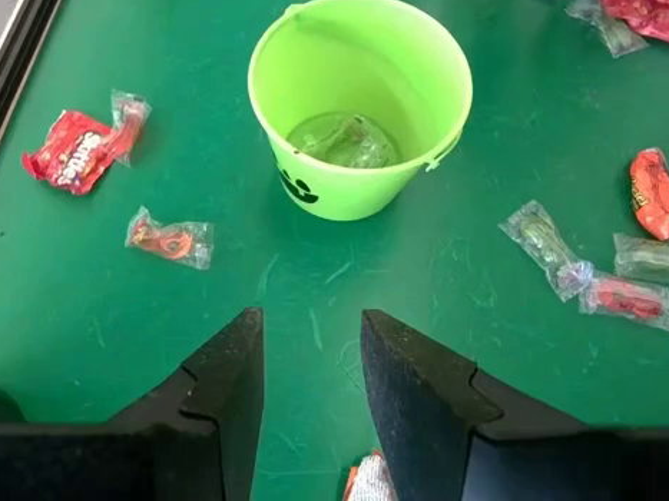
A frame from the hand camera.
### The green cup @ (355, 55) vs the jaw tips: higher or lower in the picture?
higher

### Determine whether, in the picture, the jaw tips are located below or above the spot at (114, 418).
above

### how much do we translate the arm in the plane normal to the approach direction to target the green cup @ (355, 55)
5.6 cm right, 7.4 cm up

